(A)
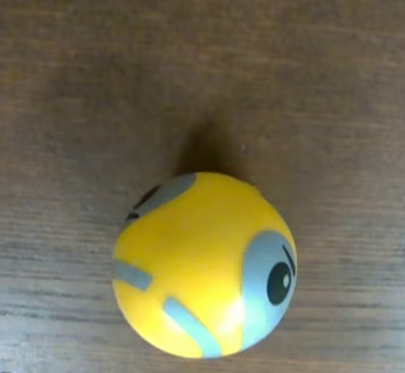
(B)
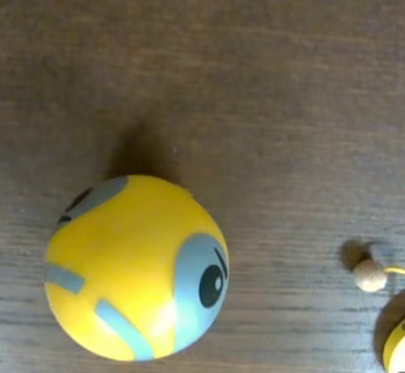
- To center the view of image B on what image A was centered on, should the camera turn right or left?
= left
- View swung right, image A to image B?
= yes
